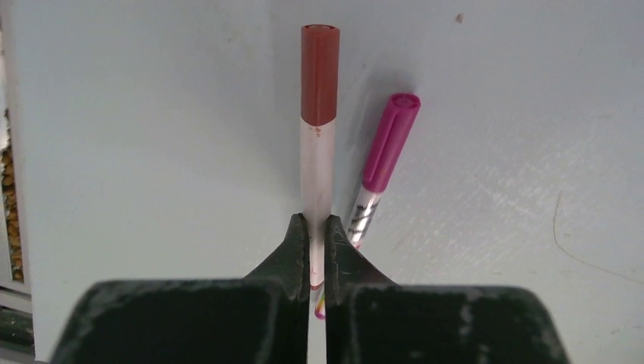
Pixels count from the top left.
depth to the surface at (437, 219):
16 cm.
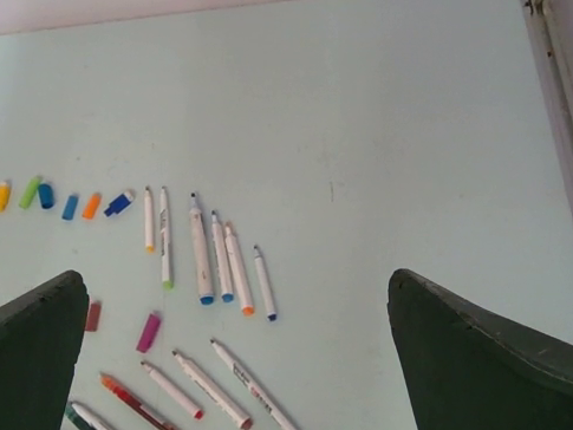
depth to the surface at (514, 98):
61 cm.
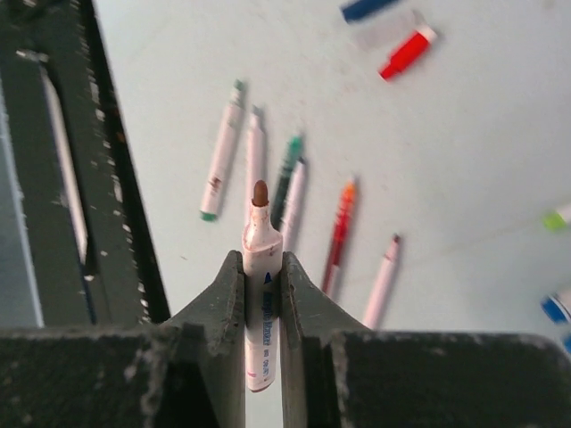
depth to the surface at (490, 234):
24 cm.
